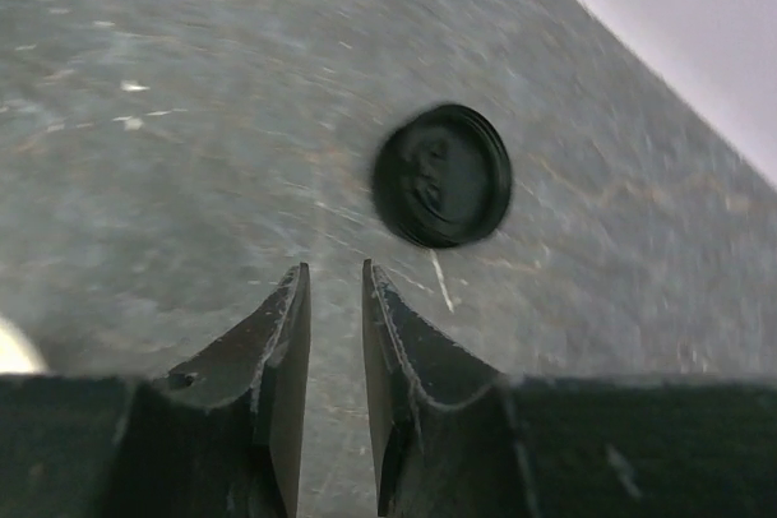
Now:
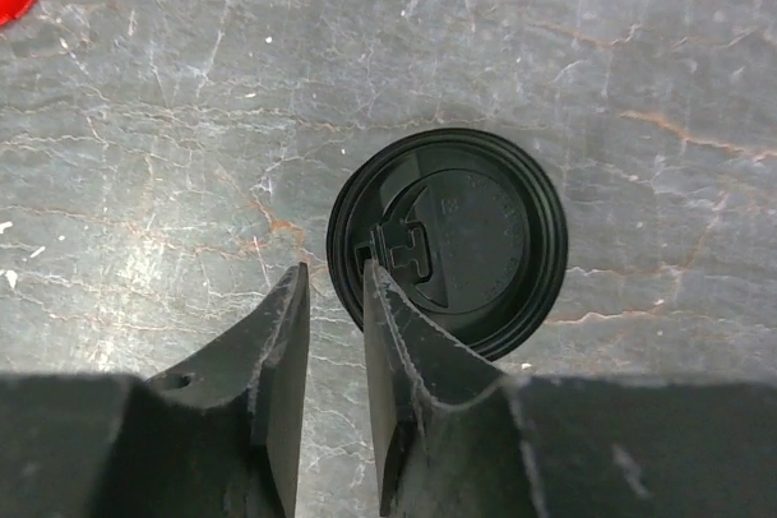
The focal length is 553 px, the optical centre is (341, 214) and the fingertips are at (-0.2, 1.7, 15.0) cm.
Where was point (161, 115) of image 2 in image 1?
[269, 60]
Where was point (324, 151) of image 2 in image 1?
[364, 116]
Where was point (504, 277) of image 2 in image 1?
[465, 218]
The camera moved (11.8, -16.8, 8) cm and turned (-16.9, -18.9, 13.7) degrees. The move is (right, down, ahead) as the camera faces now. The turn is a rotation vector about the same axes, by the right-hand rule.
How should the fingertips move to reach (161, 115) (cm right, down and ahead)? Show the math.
Match in image 1: (269, 60)
Lens distortion: small
Corrected for the turn = (269, 60) rotated by (16.9, 18.9, -13.7) degrees = (394, -135)
Parallax in y = -135 - 115 = -250 px
Pixels from centre = -135 - 214 = -349 px
Depth = (focal length · move down - pixels from centre · move ahead) / parallax = (553 · (-16.8) - (-349) · 8) / (-250) = (-9290.4 - (-2792)) / (-250) = -6498.4 / (-250) = 26.0 cm
Right of the camera = (x - centre x) · depth / focal length = (161 - 341) · 26.0 / 553 = -8.5 cm
Down from the camera = (y - centre y) · depth / focal length = (115 - 214) · 26.0 / 553 = -4.7 cm
From the fingertips = (right, down, depth) - fingertips = (-8.5, -4.7, 26.0) - (-0.2, 1.7, 15.0) = (-8.3, -6.4, 11.0) cm
Would closing now pinch that exact spot? no
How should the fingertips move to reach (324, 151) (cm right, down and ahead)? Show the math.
Match in image 1: (364, 116)
Lens distortion: small
Corrected for the turn = (364, 116) rotated by (16.9, 18.9, -13.7) degrees = (518, -109)
Parallax in y = -109 - 151 = -260 px
Pixels from centre = -109 - 214 = -323 px
Depth = (focal length · move down - pixels from centre · move ahead) / parallax = (553 · (-16.8) - (-323) · 8) / (-260) = (-9290.4 - (-2584)) / (-260) = -6706.4 / (-260) = 25.8 cm
Right of the camera = (x - centre x) · depth / focal length = (324 - 341) · 25.8 / 553 = -0.8 cm
Down from the camera = (y - centre y) · depth / focal length = (151 - 214) · 25.8 / 553 = -2.9 cm
From the fingertips = (right, down, depth) - fingertips = (-0.8, -2.9, 25.8) - (-0.2, 1.7, 15.0) = (-0.6, -4.6, 10.8) cm
Would closing now pinch that exact spot? no
